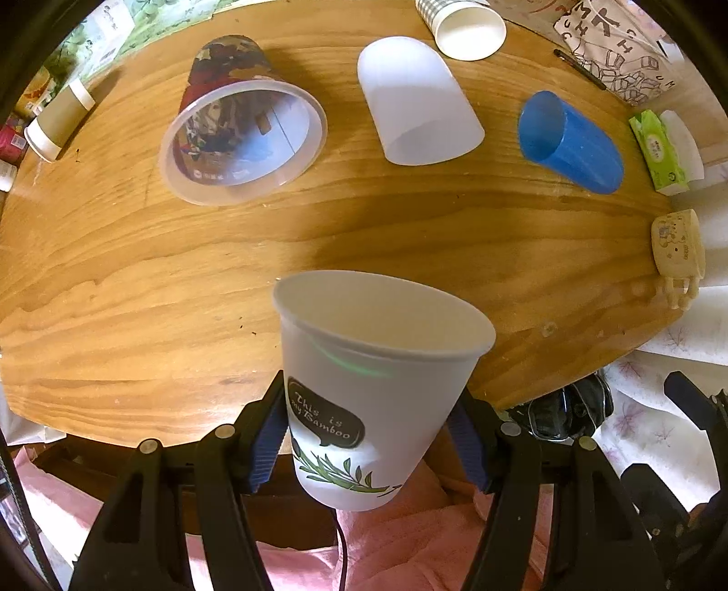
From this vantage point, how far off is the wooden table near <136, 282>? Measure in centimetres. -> 15.4
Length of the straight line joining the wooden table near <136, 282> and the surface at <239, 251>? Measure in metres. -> 0.090
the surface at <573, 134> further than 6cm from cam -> Yes
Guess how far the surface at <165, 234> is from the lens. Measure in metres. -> 0.157
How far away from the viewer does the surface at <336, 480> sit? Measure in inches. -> 3.3
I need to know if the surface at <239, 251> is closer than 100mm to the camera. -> No
